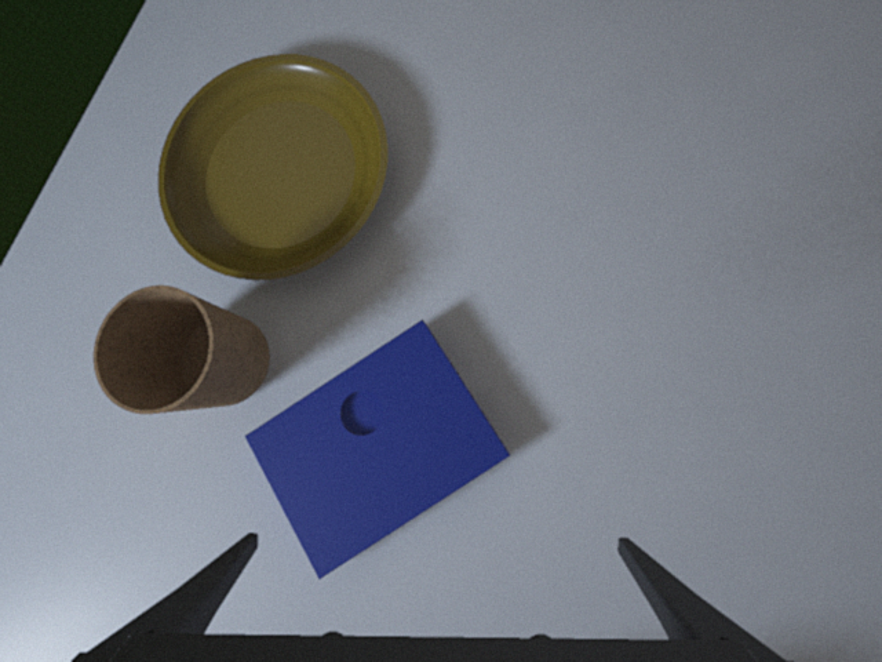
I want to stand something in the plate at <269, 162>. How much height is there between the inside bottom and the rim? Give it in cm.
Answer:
1.2
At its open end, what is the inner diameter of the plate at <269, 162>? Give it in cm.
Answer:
12.5
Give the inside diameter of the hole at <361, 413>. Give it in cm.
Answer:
2.2
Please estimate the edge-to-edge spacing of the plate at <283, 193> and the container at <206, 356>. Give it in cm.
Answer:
1.8
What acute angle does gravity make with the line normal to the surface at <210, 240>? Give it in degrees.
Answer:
29
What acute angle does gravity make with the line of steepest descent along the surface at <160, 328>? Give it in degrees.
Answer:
3
